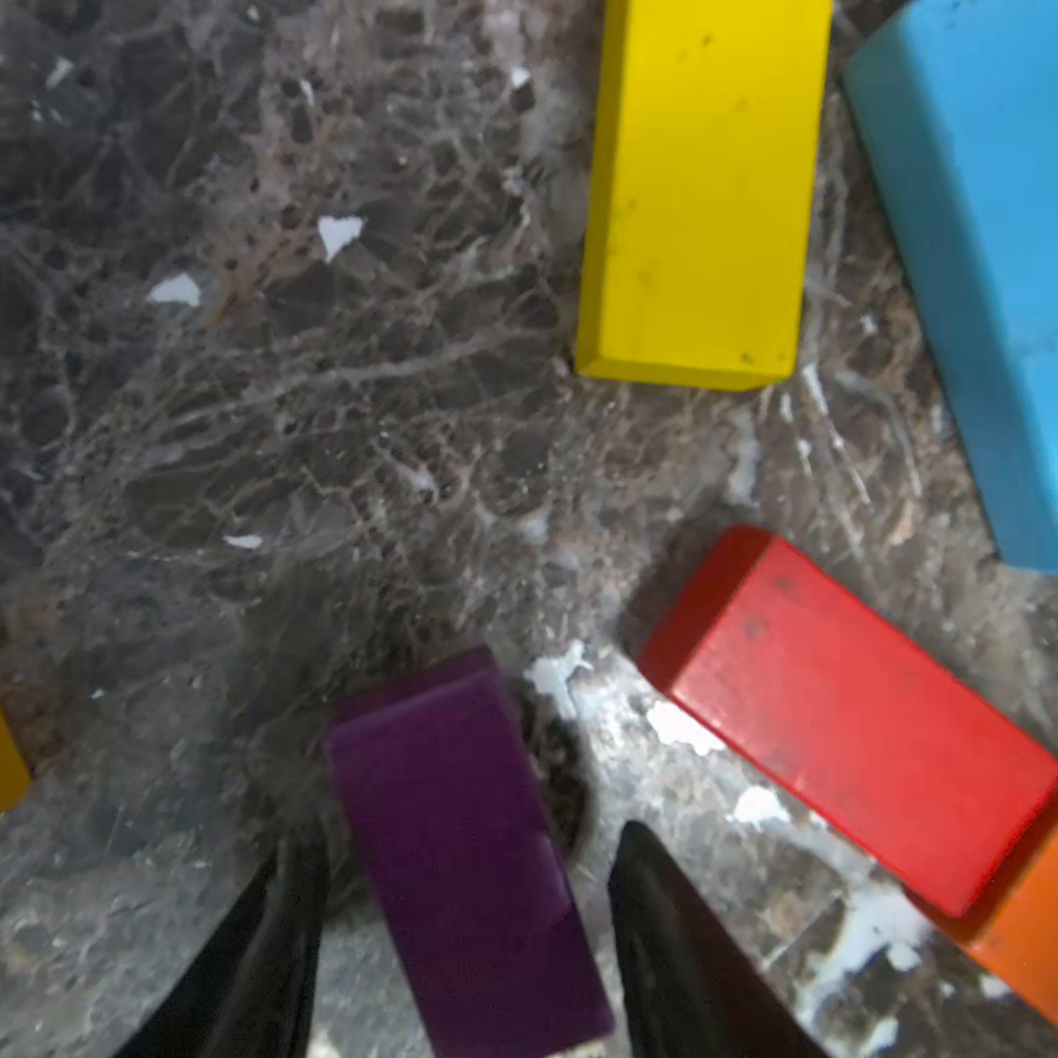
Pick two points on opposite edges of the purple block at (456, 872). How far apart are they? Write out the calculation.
Physical size ~ 2.9 cm
Endpoints: (378, 901), (555, 837)
Apparent size = sqrt((555 - 378)**2 + (901 - 837)**2) = 188 px
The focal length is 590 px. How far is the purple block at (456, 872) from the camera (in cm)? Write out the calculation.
Depth = focal length * physical size / apparent size = 590 * 2.9 / 188 = 9.1 cm
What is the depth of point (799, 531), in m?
0.105
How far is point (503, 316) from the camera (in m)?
0.101
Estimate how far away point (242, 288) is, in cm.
9.9
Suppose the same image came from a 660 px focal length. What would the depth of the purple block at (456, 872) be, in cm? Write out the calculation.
Depth = focal length * physical size / apparent size = 660 * 2.9 / 188 = 10.2 cm
